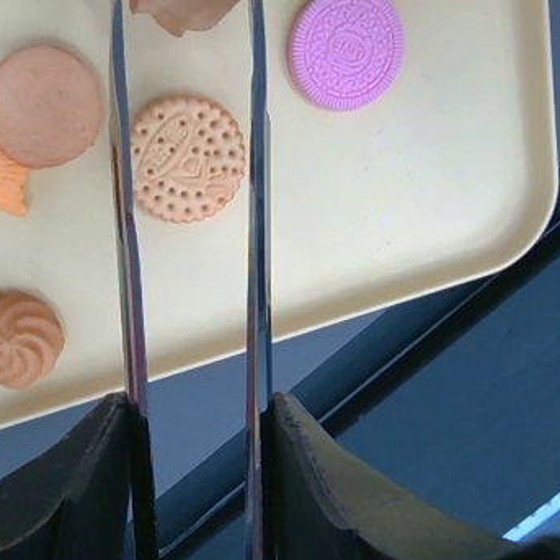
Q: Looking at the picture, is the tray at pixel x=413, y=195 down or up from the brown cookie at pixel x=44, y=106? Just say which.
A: Down.
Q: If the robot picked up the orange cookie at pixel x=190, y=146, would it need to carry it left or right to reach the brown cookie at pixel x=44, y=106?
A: Left.
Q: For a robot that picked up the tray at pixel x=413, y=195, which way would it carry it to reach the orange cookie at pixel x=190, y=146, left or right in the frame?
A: Left.
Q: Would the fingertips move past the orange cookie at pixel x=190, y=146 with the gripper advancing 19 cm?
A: Yep.
